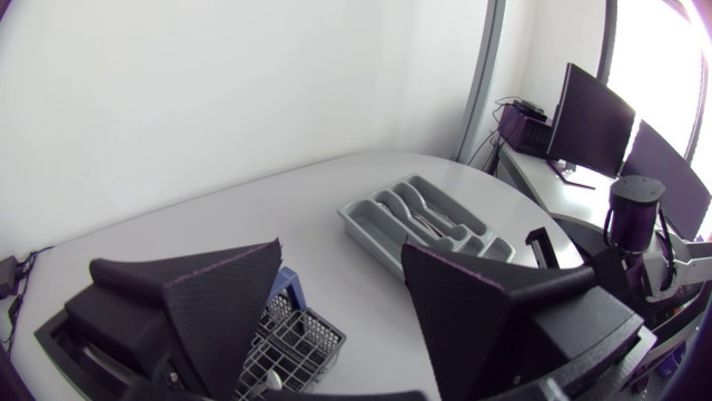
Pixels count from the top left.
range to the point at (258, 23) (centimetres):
48.6
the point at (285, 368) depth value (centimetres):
22.5
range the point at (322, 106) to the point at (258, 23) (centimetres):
31.0
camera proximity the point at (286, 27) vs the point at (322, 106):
point at (286, 27)
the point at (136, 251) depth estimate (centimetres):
42.2
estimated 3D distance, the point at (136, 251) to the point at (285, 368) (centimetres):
46.6
